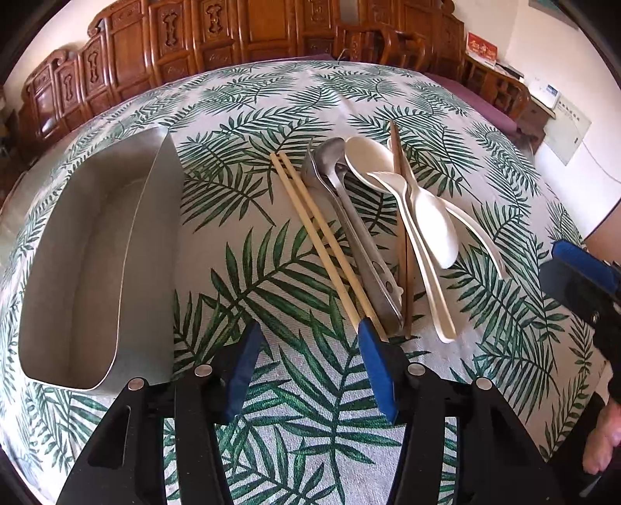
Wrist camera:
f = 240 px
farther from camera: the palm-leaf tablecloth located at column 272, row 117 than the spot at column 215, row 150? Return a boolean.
true

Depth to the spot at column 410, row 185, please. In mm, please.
172 mm

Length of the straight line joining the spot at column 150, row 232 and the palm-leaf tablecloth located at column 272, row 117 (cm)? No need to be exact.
22 cm

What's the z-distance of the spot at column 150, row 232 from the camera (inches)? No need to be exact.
5 in

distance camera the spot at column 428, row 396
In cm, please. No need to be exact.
6 cm

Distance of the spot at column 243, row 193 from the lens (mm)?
182 mm

